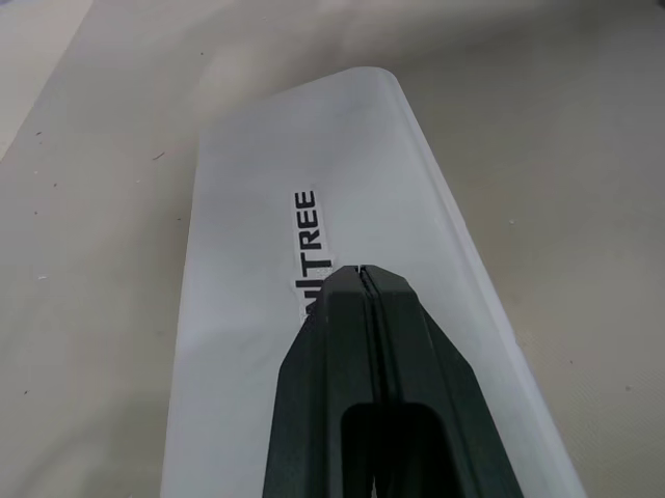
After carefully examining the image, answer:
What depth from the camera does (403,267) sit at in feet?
0.336

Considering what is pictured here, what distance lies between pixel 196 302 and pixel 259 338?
0.026 metres

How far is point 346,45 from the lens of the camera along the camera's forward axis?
218 mm

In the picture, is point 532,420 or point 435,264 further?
point 435,264

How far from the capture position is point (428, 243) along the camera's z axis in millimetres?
105

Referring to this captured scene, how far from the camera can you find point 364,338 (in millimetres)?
66

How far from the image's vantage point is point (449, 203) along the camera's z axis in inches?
4.38

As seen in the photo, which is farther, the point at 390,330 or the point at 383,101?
the point at 383,101

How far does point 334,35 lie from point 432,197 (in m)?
0.158

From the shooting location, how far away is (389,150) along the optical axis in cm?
12.8

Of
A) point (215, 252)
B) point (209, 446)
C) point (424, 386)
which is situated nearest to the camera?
point (424, 386)

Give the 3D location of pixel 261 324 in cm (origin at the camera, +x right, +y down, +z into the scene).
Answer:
(-1.9, 1.9, 10.7)

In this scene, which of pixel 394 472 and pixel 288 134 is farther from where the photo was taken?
pixel 288 134

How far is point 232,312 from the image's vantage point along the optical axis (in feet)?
0.367

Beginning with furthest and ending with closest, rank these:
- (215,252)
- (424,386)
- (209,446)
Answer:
(215,252) → (209,446) → (424,386)

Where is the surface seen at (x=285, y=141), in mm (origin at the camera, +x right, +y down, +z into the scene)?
(-17, -39, 145)

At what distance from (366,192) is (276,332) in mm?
48

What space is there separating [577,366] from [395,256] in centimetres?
5.0

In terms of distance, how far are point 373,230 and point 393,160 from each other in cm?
2.6

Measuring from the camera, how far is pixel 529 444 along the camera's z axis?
7.5 centimetres

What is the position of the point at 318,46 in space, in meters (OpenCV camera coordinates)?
(-0.008, -0.114, 0.226)

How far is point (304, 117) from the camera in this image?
0.150 m
